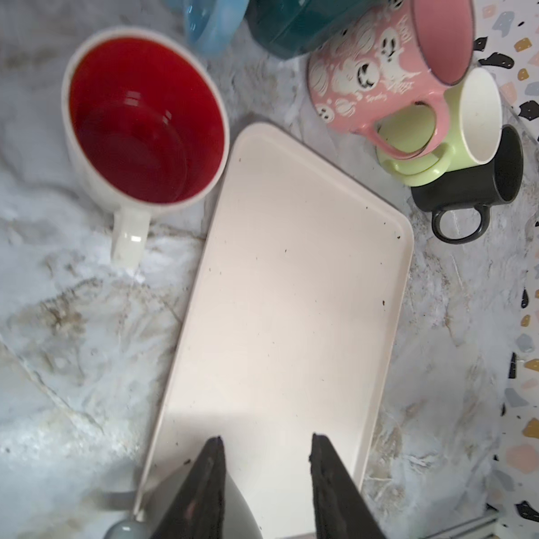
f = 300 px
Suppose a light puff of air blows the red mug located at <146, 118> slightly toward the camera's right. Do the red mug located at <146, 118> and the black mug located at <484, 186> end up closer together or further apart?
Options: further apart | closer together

closer together

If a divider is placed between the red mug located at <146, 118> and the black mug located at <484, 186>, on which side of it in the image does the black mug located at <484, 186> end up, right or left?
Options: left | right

right

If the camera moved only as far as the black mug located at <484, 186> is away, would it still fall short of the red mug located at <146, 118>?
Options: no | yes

no

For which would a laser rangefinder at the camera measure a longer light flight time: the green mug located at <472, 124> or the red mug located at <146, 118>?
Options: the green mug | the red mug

the green mug

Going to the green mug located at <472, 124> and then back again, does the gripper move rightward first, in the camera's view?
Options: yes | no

yes

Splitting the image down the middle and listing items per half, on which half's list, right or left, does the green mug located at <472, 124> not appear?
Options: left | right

left

